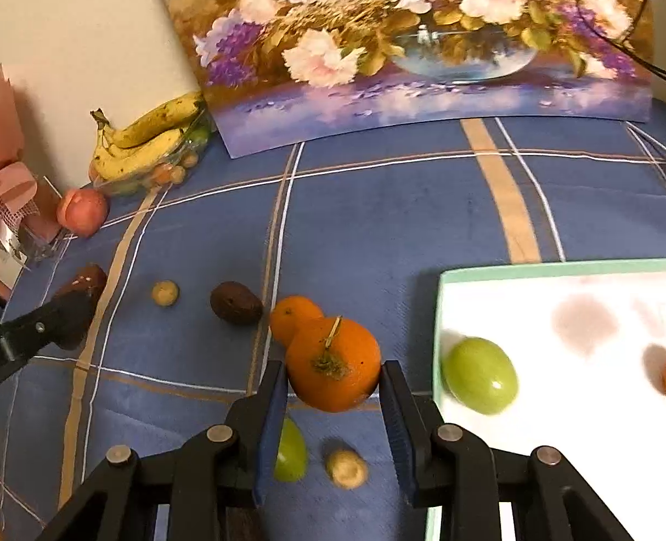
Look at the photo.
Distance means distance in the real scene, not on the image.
Tell me the distance between point 356,466 and point 515,174. Write numbers in words. eleven inches
Estimate the camera's range to point 515,174. Write numbers in words. eleven inches
Depth reading at point 205,169? Write numbers in words. sixteen inches
Estimate how far from the lens point 97,263 is. Write numbers in words. fifteen inches
does the camera sit more than 4 inches from point 68,321
Reply YES or NO. YES
How far is point 356,466 from where the picture was taken? Write numbers in words. seven inches
Let me know the depth of point 180,161. Write numbers in words. sixteen inches
